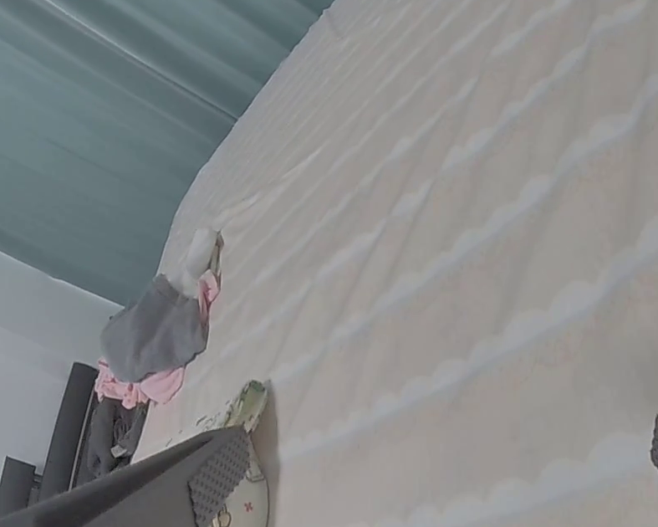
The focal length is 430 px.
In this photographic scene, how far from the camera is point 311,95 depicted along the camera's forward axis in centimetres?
78.5

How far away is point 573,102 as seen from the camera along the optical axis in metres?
0.226

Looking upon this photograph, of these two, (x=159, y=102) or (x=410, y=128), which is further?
(x=159, y=102)

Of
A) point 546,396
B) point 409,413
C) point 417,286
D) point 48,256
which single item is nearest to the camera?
point 546,396

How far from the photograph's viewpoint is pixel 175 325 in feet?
2.359

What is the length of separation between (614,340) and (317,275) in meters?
0.304

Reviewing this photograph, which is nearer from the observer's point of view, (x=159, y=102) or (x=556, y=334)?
(x=556, y=334)

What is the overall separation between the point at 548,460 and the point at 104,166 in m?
2.225

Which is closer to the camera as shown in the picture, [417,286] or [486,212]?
[486,212]

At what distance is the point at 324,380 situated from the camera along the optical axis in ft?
1.159

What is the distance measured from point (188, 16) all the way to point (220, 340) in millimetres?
1371

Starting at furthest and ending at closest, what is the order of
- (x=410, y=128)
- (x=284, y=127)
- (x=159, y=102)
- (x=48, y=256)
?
(x=48, y=256)
(x=159, y=102)
(x=284, y=127)
(x=410, y=128)

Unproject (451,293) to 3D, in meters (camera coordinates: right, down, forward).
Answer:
(0.076, 0.020, 0.265)

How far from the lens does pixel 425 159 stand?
34.8 cm

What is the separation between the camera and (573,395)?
16.9 centimetres

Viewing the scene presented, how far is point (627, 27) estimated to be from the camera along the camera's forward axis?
0.667 ft

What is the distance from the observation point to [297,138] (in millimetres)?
721

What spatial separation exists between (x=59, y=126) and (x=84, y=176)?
0.283 m

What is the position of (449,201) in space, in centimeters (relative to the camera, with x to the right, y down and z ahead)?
(8.5, -4.4, 30.0)

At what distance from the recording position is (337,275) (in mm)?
399

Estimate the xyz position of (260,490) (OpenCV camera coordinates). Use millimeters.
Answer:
(-64, 192, 358)

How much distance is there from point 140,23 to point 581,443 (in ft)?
6.062

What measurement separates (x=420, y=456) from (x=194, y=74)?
174.5 cm
